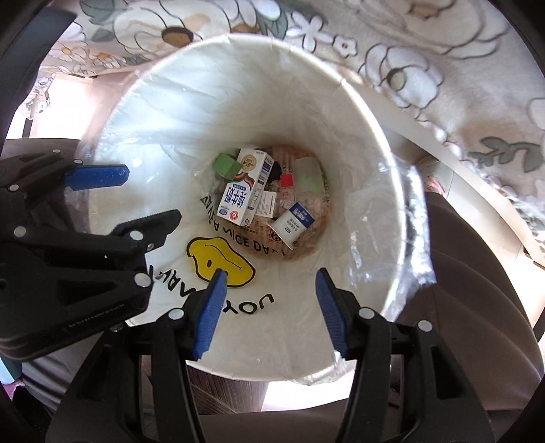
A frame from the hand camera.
The depth at the surface at x=318, y=363 is 119 mm.
The picture puts the surface at x=390, y=208 at a depth of 85 mm.
Depth-wise, of the surface at x=418, y=264 and the surface at x=295, y=205, the nearer is the surface at x=418, y=264.
The real-world distance between the surface at x=418, y=264 and the surface at x=241, y=380 is approximately 149 mm.
The picture puts the surface at x=374, y=321 at a depth of 69 mm.
